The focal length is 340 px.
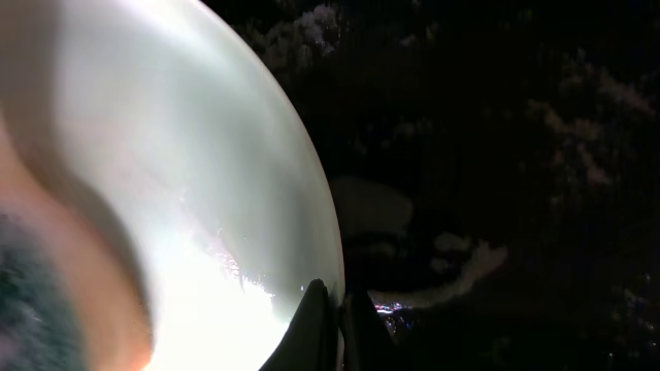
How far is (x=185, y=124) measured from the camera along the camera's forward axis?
0.336ft

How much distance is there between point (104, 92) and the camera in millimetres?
104

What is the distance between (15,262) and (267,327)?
90 mm

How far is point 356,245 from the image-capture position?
0.096 meters

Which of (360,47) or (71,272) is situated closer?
(360,47)

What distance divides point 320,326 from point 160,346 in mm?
78

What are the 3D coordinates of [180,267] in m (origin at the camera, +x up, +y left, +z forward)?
(-0.028, 0.049, 0.111)

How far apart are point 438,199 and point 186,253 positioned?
0.082 meters

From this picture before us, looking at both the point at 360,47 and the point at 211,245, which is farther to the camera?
the point at 211,245

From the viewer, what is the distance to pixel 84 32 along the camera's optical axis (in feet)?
0.331

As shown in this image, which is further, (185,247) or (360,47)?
(185,247)

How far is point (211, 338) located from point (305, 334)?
62 mm

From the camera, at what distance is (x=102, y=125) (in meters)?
0.107

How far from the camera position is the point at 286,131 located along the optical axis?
0.096m

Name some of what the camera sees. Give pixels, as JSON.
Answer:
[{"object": "tray floor", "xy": [465, 262]}]

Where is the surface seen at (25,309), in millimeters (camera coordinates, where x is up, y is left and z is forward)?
(-44, 105, 115)

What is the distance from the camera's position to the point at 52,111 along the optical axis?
0.108 meters

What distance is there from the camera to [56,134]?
0.110m
